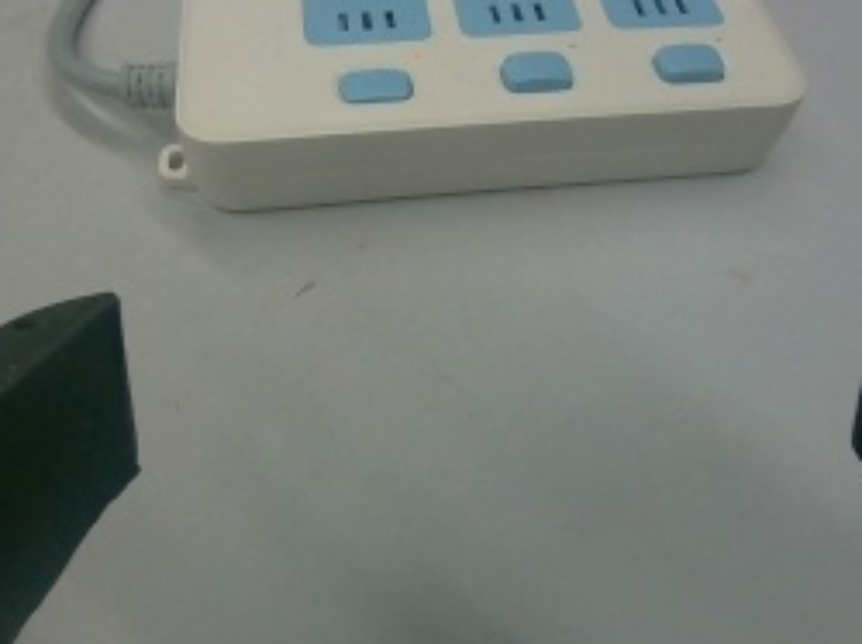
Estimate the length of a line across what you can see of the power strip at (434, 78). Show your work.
Real span ~ 16.4 cm
Endpoints: (177, 90), (794, 63)
Span in pixels = sqrt((794 - 177)**2 + (90 - 63)**2) = 618 px
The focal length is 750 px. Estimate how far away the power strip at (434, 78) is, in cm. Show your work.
Depth = focal length * real span / span in pixels = 750 * 16.4 / 618 = 19.9 cm
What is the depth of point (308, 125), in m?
0.183
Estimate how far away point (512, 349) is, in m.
0.183
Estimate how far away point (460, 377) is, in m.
0.178
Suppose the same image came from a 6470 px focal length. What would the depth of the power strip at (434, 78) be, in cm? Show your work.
Depth = focal length * real span / span in pixels = 6470 * 16.4 / 618 = 171.7 cm
